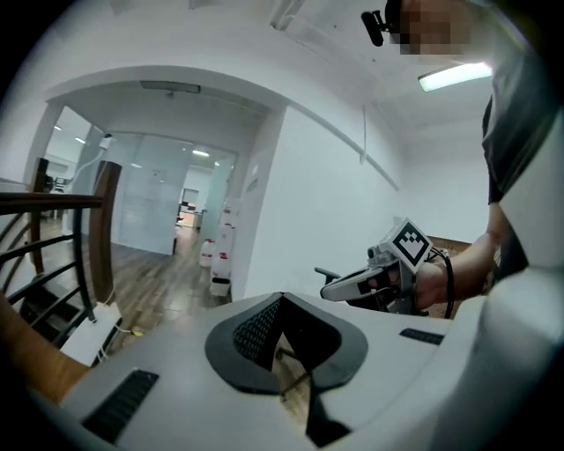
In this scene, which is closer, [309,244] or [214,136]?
[309,244]

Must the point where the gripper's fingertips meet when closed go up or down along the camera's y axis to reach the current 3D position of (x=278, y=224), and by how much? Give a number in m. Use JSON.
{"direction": "up", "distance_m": 0.074}

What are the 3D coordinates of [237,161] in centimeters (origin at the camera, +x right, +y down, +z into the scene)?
(-87.9, -131.9, 246.8)

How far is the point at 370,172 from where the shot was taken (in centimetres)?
150.0

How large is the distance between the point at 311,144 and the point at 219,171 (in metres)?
2.301

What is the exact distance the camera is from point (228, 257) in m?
1.828

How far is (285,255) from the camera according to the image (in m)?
1.111

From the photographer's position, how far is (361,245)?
1.589 meters

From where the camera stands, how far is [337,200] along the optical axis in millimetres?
1286

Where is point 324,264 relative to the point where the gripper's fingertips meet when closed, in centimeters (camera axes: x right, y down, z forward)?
(44.7, 34.3, 121.9)

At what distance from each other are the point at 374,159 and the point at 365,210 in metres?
0.692

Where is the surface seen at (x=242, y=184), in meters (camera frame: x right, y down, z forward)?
(-0.767, -0.850, 2.552)

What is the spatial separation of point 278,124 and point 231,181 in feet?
5.590

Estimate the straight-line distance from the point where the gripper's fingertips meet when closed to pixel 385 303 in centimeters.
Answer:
17.0

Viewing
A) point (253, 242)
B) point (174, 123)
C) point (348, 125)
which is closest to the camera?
point (253, 242)

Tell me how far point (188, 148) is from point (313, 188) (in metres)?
2.685

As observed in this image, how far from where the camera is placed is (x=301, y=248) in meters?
1.173

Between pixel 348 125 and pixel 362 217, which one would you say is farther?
pixel 362 217

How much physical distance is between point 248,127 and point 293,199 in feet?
7.913

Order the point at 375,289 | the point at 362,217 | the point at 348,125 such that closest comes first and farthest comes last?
the point at 375,289, the point at 348,125, the point at 362,217

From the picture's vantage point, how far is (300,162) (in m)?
1.058

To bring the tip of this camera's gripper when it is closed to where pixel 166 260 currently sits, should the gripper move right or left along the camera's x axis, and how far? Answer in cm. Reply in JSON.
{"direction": "left", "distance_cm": 210.1}

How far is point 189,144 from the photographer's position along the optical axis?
7.028ft

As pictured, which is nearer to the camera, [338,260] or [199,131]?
[338,260]

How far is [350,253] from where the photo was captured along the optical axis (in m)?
1.498

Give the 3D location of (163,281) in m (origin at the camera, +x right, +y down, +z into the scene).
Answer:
(-1.598, 0.744, 1.392)

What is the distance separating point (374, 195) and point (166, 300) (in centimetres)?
289.4
